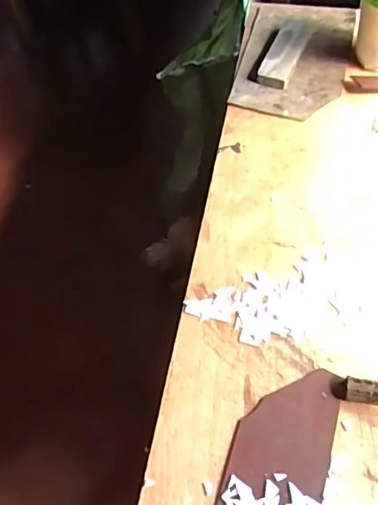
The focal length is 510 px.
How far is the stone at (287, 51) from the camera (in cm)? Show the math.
Edges: (300, 21), (268, 86)
True span ≈ 11.9 cm
Span in pixels = √((300 − 268)² + (86 − 21)²) = 72 px
Distance = focal length × true span ÷ span in pixels = 510 × 11.9 ÷ 72 = 84.3 cm
